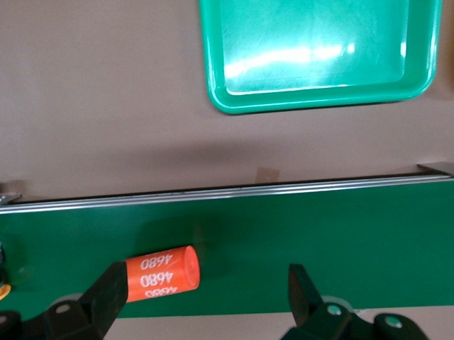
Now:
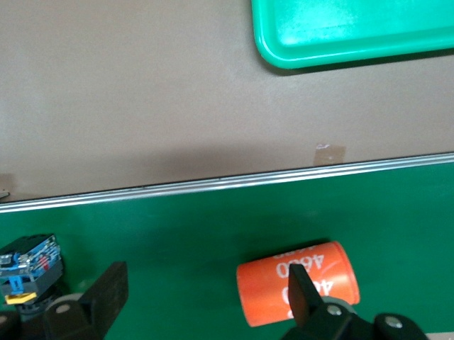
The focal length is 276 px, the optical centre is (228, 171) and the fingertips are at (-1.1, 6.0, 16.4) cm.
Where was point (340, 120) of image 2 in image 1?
[274, 151]
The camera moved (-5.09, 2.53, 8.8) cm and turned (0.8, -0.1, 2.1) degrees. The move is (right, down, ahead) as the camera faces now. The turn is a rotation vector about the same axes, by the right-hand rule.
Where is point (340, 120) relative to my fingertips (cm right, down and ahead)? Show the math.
Same point in image 1: (274, 151)
Lens distortion: small
With the camera's turn undone = (274, 151) rotated by (-0.8, 0.1, -2.1) degrees = (274, 153)
Disparity in x = 274 - 340 = -66 px
Pixels from centre = 274 - 228 = 46 px
Depth = (focal length * move right - pixels from centre * move ahead) / disparity = (276 * (-5.09) - 46 * 8.8) / (-66) = (-1404.84 - 404.8) / (-66) = -1809.64 / (-66) = 27.4 cm
Right of the camera = (x - centre x) * depth / focal length = (340 - 228) * 27.4 / 276 = 11.1 cm
Down from the camera = (y - centre y) * depth / focal length = (120 - 171) * 27.4 / 276 = -5.1 cm
From the fingertips = (right, down, depth) - fingertips = (11.1, -5.1, 27.4) - (-1.1, 6.0, 16.4) = (12.2, -11.1, 11.0) cm
If I closed now, would that point be between the fingertips? no
